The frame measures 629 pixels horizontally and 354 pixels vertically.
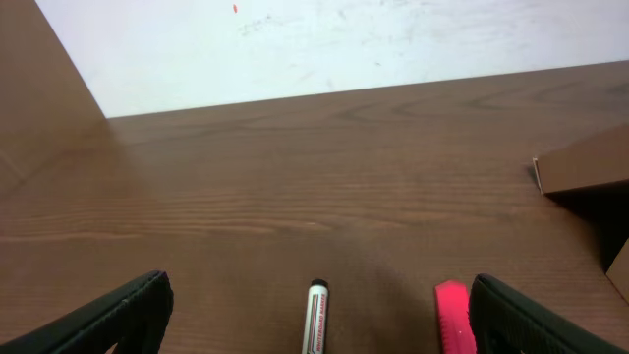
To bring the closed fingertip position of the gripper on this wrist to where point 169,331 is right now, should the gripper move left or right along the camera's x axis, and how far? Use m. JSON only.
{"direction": "left", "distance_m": 0.122}

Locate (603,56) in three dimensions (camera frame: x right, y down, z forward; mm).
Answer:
(468, -197, 514)

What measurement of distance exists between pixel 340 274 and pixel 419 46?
1.377 ft

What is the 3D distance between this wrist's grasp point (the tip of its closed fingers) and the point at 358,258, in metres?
0.207

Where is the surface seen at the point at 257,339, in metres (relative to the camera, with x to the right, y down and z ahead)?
(-0.046, 0.127, 0.249)

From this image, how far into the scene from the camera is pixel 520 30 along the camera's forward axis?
501 millimetres

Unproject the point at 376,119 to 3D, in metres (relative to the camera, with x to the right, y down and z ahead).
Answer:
(0.093, -0.090, 0.492)

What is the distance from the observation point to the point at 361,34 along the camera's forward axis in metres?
0.527

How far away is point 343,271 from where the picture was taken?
0.286 meters

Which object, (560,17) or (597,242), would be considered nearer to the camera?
(597,242)

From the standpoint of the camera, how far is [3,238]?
40.4 centimetres

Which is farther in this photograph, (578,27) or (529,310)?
(578,27)

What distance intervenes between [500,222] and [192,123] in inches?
20.30

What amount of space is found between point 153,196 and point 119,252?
9.3cm

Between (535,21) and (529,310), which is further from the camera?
(535,21)

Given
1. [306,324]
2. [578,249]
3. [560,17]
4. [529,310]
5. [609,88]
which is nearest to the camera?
[529,310]

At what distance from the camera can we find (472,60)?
0.536 meters

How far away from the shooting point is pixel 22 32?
522 millimetres

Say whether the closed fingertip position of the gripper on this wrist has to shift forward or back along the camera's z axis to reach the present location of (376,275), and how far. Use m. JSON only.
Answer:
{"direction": "forward", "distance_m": 0.182}

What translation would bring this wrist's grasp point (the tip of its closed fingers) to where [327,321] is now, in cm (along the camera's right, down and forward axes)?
(1.0, 7.9, 15.6)

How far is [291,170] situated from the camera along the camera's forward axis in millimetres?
421

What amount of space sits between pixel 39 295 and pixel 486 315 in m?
0.407

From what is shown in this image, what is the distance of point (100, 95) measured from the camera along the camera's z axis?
2.123 ft

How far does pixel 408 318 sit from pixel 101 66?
2.248 ft

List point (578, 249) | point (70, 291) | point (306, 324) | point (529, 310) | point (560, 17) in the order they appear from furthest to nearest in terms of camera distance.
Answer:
point (560, 17), point (70, 291), point (578, 249), point (306, 324), point (529, 310)

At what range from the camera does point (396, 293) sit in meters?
0.261

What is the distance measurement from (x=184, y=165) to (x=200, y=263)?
0.202 metres
